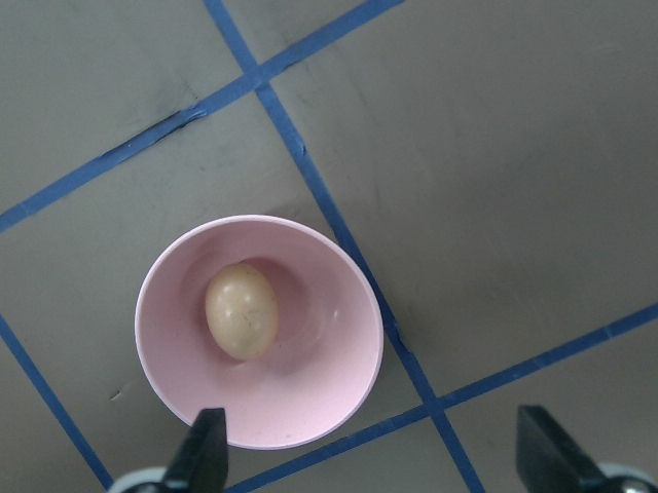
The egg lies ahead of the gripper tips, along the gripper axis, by 12.0 centimetres.
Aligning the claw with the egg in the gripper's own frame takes 6.5 centimetres left and 1.6 centimetres up.
